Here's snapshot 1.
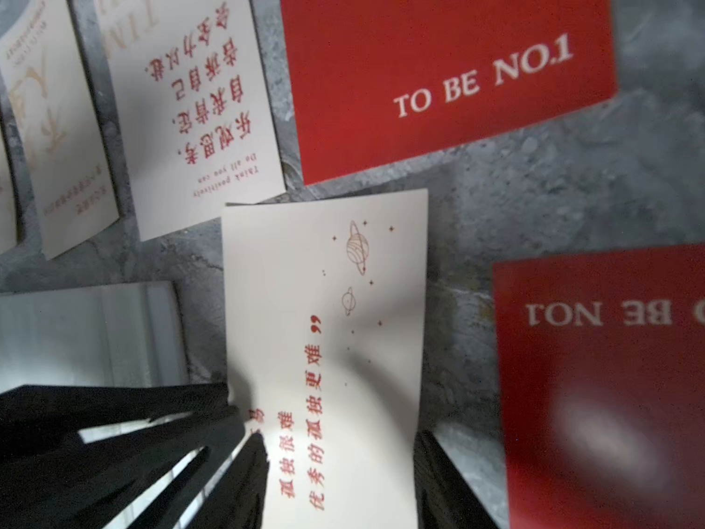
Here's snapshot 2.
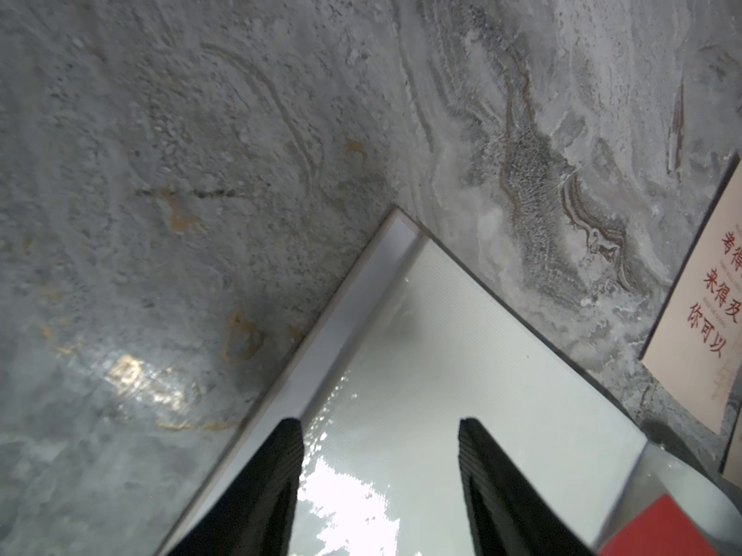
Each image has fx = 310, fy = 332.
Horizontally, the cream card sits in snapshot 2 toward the right.
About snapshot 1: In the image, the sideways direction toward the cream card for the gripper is left.
